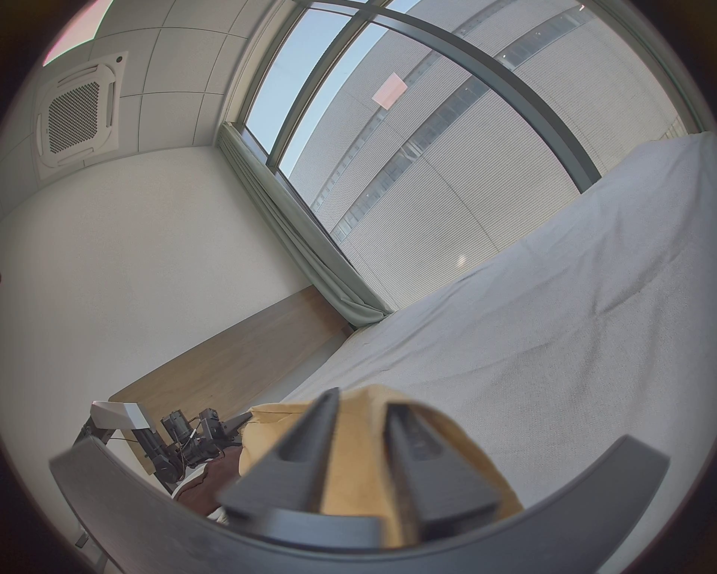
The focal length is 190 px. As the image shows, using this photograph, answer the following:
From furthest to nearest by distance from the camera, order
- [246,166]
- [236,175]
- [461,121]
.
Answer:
[236,175] → [246,166] → [461,121]

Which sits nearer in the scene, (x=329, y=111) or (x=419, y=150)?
(x=419, y=150)

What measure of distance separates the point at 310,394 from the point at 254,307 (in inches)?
27.91

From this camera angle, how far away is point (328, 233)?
135.1 centimetres

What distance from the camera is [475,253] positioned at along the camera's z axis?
900 millimetres

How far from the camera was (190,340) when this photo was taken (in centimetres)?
80.9

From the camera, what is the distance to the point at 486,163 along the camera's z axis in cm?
72.3

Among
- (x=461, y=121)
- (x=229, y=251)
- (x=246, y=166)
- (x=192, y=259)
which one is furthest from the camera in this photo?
(x=246, y=166)

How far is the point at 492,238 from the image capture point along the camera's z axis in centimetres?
83.1

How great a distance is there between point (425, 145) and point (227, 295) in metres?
1.424

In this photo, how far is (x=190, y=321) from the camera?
0.856 m

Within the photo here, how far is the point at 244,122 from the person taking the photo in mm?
1565

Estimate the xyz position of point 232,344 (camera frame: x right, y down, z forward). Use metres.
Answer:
(-0.667, 0.311, 0.903)

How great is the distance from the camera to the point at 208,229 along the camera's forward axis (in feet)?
3.866

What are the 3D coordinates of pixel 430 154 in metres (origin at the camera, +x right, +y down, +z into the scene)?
(0.385, -0.687, 0.851)

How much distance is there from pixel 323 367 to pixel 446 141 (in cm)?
132.7

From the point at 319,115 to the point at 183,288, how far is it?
1490 mm

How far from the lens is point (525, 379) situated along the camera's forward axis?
0.570 feet

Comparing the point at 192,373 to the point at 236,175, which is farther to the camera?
the point at 236,175

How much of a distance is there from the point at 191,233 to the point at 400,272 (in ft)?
4.864

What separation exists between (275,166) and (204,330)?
148.9cm

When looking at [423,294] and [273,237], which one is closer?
[423,294]

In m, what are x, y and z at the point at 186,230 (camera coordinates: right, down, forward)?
(-1.219, -0.405, 1.071)
